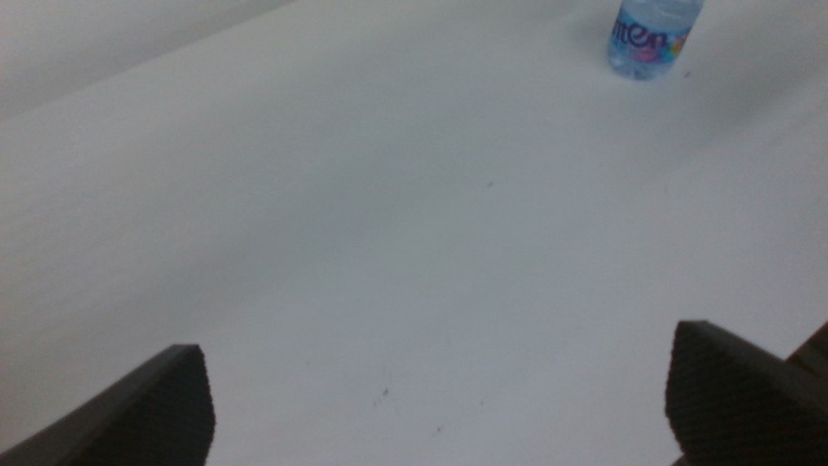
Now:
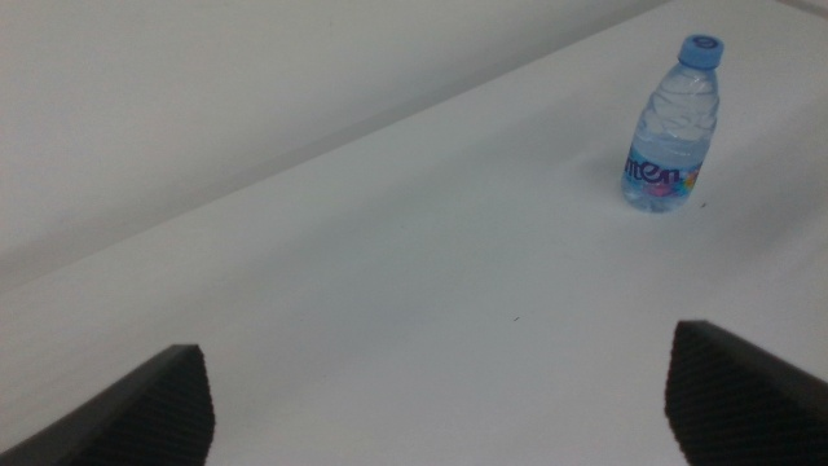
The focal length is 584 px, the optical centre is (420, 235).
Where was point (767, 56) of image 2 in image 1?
out of view
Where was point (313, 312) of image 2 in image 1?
[285, 171]
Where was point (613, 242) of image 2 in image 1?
[593, 109]
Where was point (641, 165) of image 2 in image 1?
[629, 27]
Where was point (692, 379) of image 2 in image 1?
on the gripper
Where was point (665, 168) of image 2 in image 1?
[653, 32]
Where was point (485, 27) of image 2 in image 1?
out of view
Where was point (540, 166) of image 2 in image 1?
[524, 26]
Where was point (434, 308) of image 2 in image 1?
[408, 171]
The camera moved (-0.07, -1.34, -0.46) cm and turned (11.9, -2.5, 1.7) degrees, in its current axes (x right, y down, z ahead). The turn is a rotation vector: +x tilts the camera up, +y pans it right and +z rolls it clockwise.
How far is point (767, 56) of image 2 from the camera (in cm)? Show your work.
Same point in image 1: out of view, so can't triangulate
Estimated depth ≈ 71.4 cm
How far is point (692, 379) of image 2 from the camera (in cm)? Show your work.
Same point in image 1: it moves with the camera, so can't triangulate
Estimated depth ≈ 10.8 cm
